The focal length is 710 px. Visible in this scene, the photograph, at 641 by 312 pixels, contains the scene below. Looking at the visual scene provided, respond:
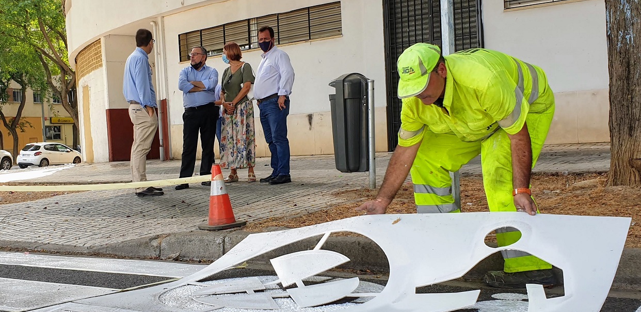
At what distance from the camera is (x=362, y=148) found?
740cm

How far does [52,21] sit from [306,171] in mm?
26918

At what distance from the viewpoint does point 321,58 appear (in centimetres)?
1554

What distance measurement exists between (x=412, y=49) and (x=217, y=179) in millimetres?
3109

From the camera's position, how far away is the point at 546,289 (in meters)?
4.09

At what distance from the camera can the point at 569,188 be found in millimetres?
6988

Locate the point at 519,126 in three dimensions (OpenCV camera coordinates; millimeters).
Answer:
(1054, -156, 3855)

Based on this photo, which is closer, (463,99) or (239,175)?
(463,99)

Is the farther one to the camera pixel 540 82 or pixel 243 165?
pixel 243 165

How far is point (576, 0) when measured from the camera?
1287 centimetres

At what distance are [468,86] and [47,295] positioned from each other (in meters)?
2.98

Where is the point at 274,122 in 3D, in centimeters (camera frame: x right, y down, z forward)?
(-58, -42, 891)

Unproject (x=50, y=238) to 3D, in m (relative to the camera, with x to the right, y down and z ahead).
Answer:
(-2.80, 0.85, 7.20)

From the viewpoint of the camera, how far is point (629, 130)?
6.24 metres

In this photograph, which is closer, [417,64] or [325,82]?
[417,64]

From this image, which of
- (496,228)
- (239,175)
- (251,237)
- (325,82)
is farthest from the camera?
(325,82)

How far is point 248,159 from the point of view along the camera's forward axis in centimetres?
928

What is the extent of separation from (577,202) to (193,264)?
10.7 ft

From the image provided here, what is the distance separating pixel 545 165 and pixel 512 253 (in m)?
5.45

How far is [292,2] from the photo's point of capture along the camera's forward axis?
16.0 metres

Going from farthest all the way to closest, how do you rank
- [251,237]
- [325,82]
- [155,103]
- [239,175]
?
[325,82]
[239,175]
[155,103]
[251,237]

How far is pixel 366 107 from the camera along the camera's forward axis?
24.7 ft

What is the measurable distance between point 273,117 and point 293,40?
7460 millimetres
